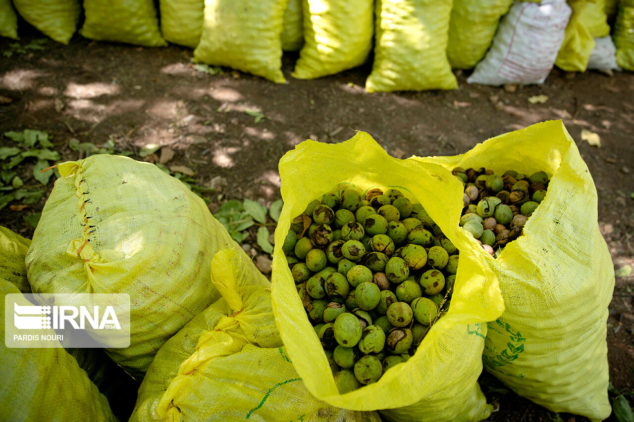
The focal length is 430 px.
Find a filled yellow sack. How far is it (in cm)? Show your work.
Location: (550, 277)
Edge pixels: (534, 125), (567, 412)
Size in pixels = sqrt((567 - 534)**2 + (412 - 125)**2) = 289 px
Physical size ~ 60.0 cm
Depth = focal length * physical size / size in pixels = 430 * 60.0 / 289 = 89.3 cm
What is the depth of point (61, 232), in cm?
88.0
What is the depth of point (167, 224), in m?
0.903
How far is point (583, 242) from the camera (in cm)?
86.8
